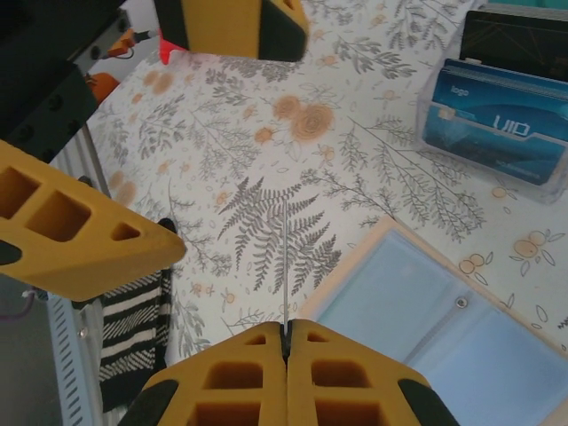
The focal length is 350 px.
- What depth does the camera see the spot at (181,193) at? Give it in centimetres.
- About 41 cm from the camera.
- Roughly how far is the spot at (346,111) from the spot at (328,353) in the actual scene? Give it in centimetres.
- The distance is about 30 cm.
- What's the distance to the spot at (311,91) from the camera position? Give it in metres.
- That's 0.37 m.
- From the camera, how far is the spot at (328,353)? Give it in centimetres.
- Close to 7 cm.
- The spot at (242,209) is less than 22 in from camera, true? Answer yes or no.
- yes
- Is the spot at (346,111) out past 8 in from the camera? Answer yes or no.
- yes
